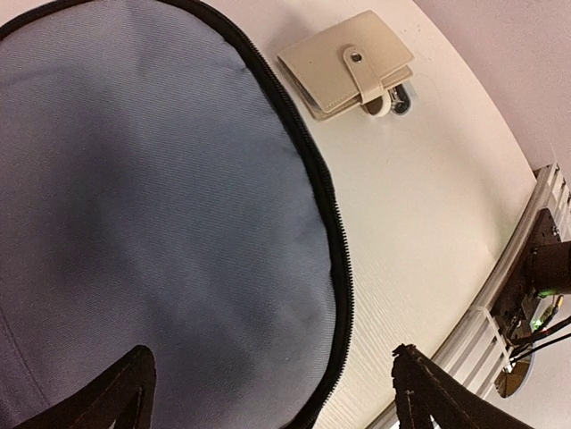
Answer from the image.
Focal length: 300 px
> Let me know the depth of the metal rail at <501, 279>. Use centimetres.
It's about 27cm away.
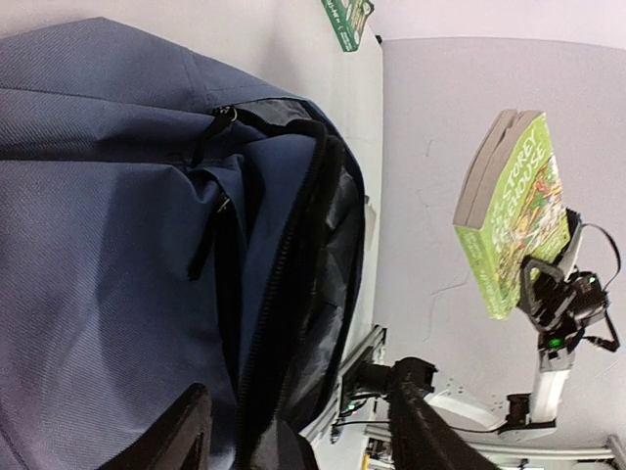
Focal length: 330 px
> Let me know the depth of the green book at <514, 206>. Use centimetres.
It's about 25cm away.
